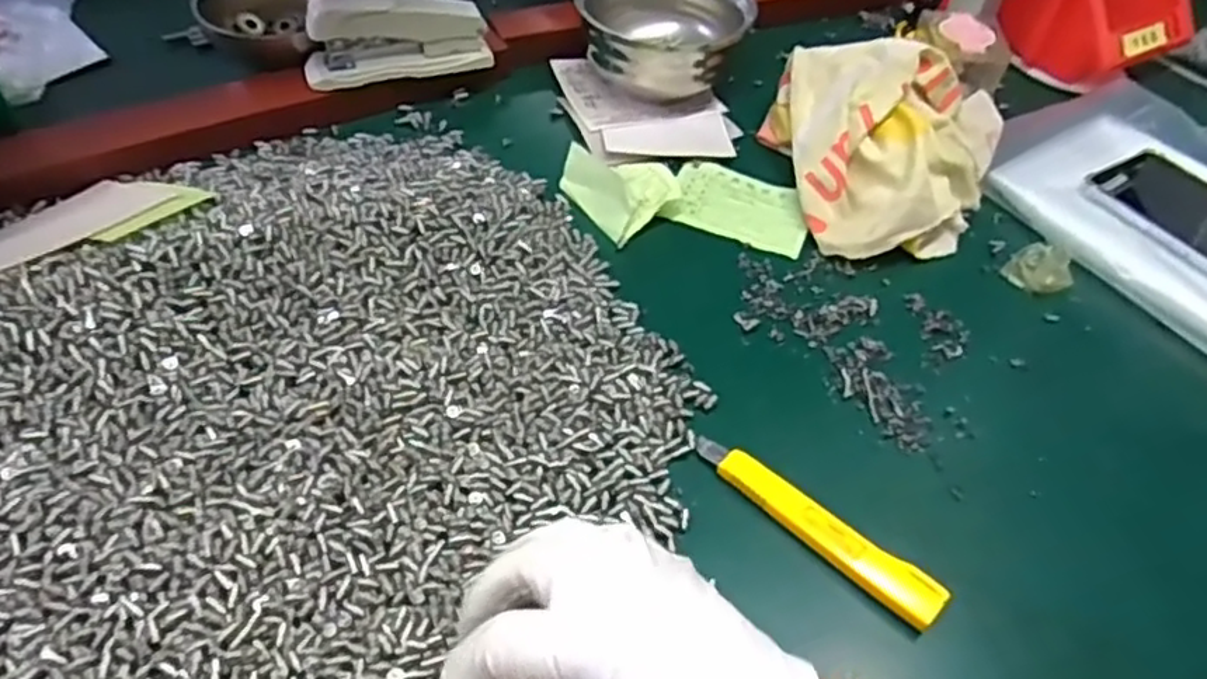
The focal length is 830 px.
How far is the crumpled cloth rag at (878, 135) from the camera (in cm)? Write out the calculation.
Opposite edges: (756, 136), (1001, 135)
Physical size across the line of sight ≈ 15.6 cm
Size in the image = √((1001 − 756)² + (136 − 135)²) = 245 px
Distance from the camera = focal length × physical size / size in the image = 830 × 15.6 / 245 = 52.8 cm
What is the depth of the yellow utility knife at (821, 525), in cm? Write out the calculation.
Opposite edges: (696, 435), (939, 616)
Physical size across the line of sight ≈ 14.0 cm
Size in the image = √((939 − 696)² + (616 − 435)²) = 303 px
Distance from the camera = focal length × physical size / size in the image = 830 × 14.0 / 303 = 38.3 cm
